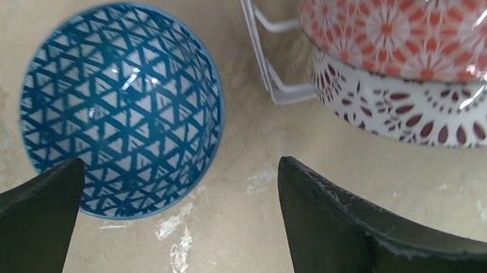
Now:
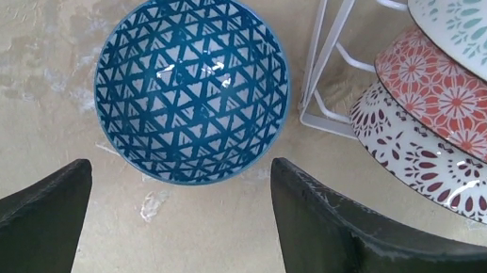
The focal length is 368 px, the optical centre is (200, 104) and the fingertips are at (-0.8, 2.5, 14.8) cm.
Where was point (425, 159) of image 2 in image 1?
[398, 103]
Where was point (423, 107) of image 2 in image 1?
[357, 50]
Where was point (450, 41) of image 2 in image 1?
out of view
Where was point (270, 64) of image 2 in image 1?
[200, 63]
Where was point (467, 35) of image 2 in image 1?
out of view
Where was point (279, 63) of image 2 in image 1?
[205, 62]
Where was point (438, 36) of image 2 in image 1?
out of view
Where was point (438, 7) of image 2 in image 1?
out of view
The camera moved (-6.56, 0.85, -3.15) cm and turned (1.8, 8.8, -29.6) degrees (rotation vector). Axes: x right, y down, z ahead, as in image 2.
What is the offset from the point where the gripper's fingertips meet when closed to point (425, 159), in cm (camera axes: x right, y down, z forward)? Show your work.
Match in image 1: (398, 103)
Lens distortion: small
Without the rotation = (398, 103) rotated by (-1.8, -8.8, 29.6) degrees = (307, 192)
Parallax in x = 307 - 425 = -118 px
Pixels from centre = 307 - 200 = 107 px
Depth = (focal length * move right - pixels from centre * move ahead) / parallax = (368 * (-6.56) - 107 * (-3.15)) / (-118) = (-2414.08 - (-337.05)) / (-118) = -2077.03 / (-118) = 17.6 cm
Right of the camera = (x - centre x) * depth / focal length = (425 - 200) * 17.6 / 368 = 10.8 cm
Down from the camera = (y - centre y) * depth / focal length = (159 - 104) * 17.6 / 368 = 2.6 cm
Offset = (right, down, depth) - fingertips = (10.8, 2.6, 17.6) - (-0.8, 2.5, 14.8) = (11.6, 0.1, 2.8) cm
Would the fingertips close on that exact spot? no
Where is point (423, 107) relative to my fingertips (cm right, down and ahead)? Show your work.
Match in image 1: (357, 50)
Lens distortion: small
Without the rotation = (357, 50) rotated by (-1.8, -8.8, 29.6) degrees = (299, 130)
Parallax in x = 299 - 423 = -124 px
Pixels from centre = 299 - 200 = 99 px
Depth = (focal length * move right - pixels from centre * move ahead) / parallax = (368 * (-6.56) - 99 * (-3.15)) / (-124) = (-2414.08 - (-311.85)) / (-124) = -2102.23 / (-124) = 17.0 cm
Right of the camera ≈ 10.5 cm
Down from the camera ≈ 0.1 cm
Offset = (right, down, depth) - fingertips = (10.5, 0.1, 17.0) - (-0.8, 2.5, 14.8) = (11.3, -2.4, 2.2) cm
Would the fingertips close on that exact spot? no
